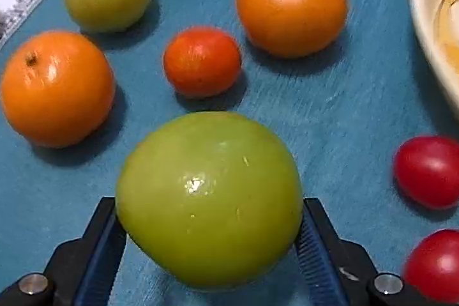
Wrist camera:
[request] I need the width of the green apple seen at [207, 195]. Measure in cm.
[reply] approx. 4.7 cm
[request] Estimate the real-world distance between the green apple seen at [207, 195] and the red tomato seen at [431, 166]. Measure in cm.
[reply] approx. 9.9 cm
